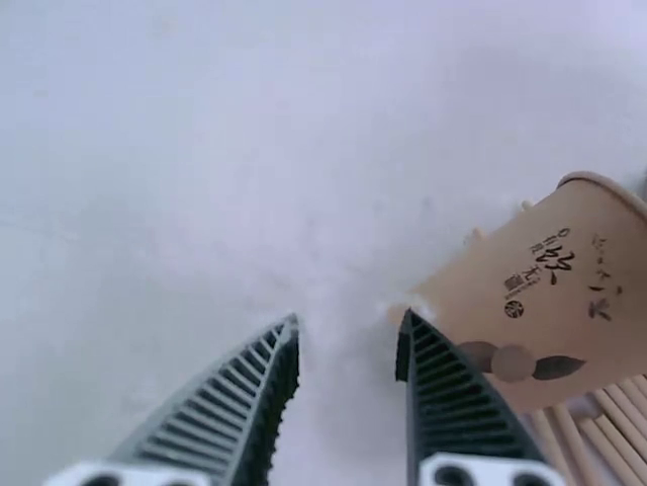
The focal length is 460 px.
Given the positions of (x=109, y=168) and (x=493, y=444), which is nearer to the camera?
(x=493, y=444)

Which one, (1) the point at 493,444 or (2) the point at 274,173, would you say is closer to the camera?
(1) the point at 493,444

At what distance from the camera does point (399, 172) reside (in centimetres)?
20.9

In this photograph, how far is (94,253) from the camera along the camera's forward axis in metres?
0.205

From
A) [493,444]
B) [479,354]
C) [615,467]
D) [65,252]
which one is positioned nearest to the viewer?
[493,444]

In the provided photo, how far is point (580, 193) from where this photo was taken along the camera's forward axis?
0.450 feet

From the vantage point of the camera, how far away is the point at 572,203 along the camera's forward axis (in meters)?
0.136

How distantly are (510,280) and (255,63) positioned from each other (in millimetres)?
166

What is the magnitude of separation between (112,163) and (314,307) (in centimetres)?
11.8

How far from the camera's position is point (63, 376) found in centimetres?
18.9

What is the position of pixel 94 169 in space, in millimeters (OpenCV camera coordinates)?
(-103, -32, 218)

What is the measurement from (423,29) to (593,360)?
17.7cm

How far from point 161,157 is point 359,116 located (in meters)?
0.096

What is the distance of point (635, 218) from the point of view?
0.404 ft

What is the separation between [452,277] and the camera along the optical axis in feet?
0.465

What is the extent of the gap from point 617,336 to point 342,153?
0.132 meters

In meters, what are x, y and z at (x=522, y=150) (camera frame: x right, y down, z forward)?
(0.094, -0.039, 0.209)

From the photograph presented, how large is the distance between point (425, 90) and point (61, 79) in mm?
183

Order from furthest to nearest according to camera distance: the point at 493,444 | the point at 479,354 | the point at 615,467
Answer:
the point at 615,467
the point at 479,354
the point at 493,444

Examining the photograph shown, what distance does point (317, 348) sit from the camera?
0.187 m

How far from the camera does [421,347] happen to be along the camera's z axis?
12.0 centimetres

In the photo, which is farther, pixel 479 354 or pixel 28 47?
pixel 28 47

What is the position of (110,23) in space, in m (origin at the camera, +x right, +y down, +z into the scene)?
(-0.107, -0.113, 0.245)
